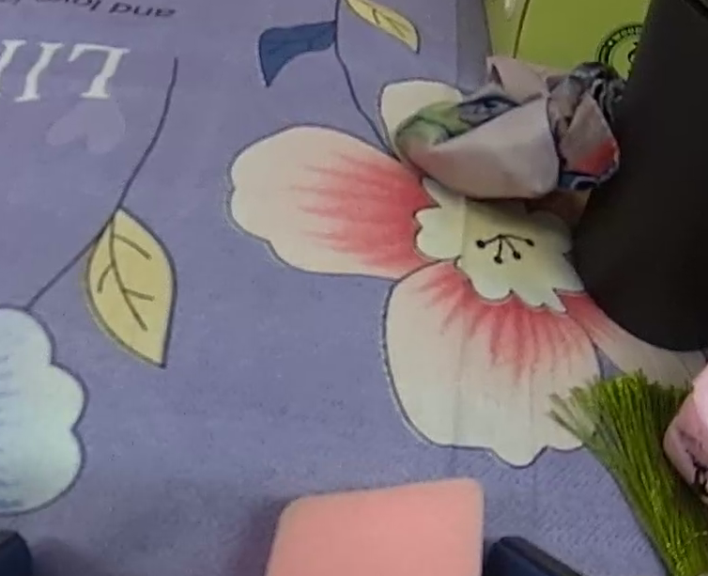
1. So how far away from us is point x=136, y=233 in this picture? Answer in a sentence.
The camera sees point x=136, y=233 at a depth of 20.0 centimetres.
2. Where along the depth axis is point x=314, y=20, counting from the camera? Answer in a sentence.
The image puts point x=314, y=20 at a depth of 30.7 centimetres.
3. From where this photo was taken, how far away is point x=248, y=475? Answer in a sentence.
The estimated depth of point x=248, y=475 from the camera is 15.4 centimetres.
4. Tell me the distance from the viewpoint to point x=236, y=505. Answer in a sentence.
Along the camera's viewing axis, point x=236, y=505 is 14.8 centimetres out.
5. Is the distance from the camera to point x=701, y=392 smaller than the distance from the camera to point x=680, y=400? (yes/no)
yes
